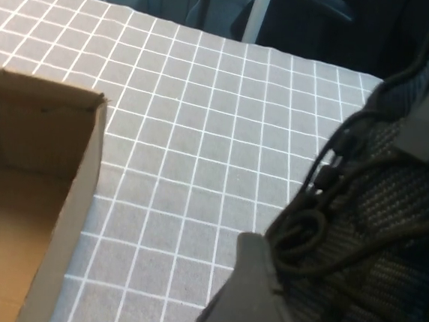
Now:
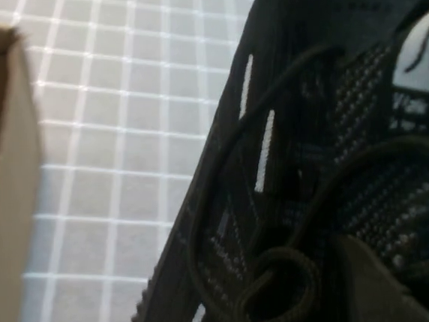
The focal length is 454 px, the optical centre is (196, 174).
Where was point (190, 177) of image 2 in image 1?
[205, 223]
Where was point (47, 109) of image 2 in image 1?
[105, 153]
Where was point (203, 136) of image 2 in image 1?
[224, 194]
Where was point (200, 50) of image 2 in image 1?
[233, 125]
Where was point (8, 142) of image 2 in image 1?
[78, 171]
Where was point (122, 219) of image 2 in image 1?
[145, 246]
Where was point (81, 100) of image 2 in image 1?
[132, 150]
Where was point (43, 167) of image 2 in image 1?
[95, 196]
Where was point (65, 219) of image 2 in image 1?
[102, 238]
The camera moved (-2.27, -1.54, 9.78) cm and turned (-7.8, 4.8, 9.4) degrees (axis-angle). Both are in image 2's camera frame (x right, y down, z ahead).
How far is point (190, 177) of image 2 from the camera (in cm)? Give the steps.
In image 1: (205, 223)
Lens distortion: small
With the camera's turn undone = (205, 223) rotated by (7.8, -4.8, -9.4) degrees = (170, 162)
Parallax in x = 170 - 190 = -20 px
Pixels from centre = 170 - 196 = -26 px
Depth = (focal length * move right - pixels from centre * move ahead) / parallax = (454 * (-2.27) - (-26) * 9.78) / (-20) = (-1030.58 - (-254.28)) / (-20) = -776.3 / (-20) = 38.8 cm
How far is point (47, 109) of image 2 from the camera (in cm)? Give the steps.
In image 1: (105, 153)
Lens distortion: small
With the camera's turn undone = (105, 153) rotated by (7.8, -4.8, -9.4) degrees = (56, 108)
Parallax in x = 56 - 47 = 9 px, too small to triangulate
Depth: about 41.6 cm
